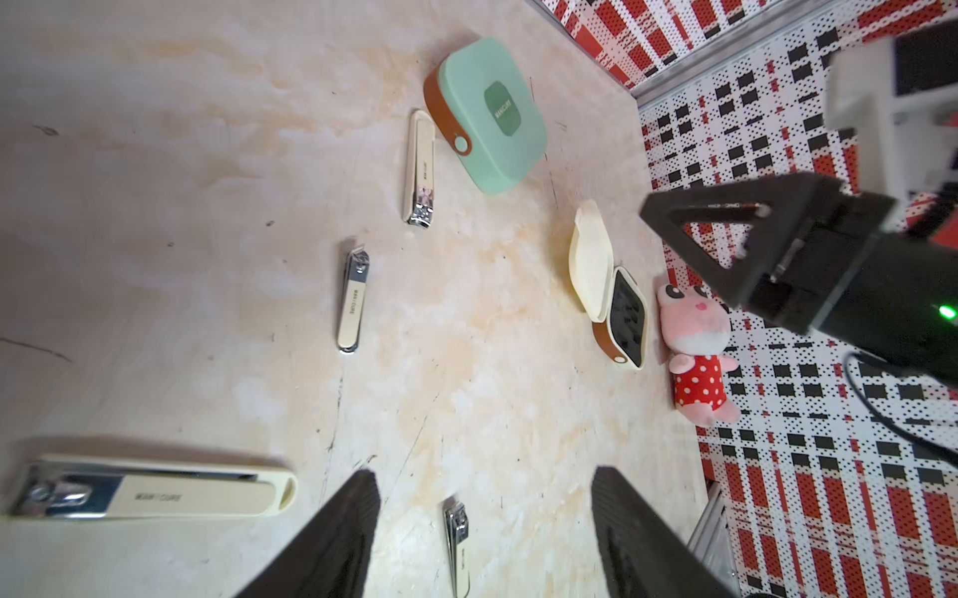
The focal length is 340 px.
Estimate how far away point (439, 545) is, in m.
0.21
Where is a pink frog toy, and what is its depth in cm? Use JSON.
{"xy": [696, 327], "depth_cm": 49.6}
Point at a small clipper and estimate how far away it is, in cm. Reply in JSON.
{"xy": [420, 190], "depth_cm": 23.3}
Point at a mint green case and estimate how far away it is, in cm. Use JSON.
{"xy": [484, 88], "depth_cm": 27.7}
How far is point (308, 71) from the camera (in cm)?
20.3
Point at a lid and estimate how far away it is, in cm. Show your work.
Position in the image: (590, 252)
Edge pixels: (591, 200), (591, 319)
Apparent size = 319 - 200 = 119 px
True size ≈ 11.8 cm
Distance from the camera = focal length × true size / apparent size = 340 × 11.8 / 119 = 33.7 cm
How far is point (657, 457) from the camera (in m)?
0.47
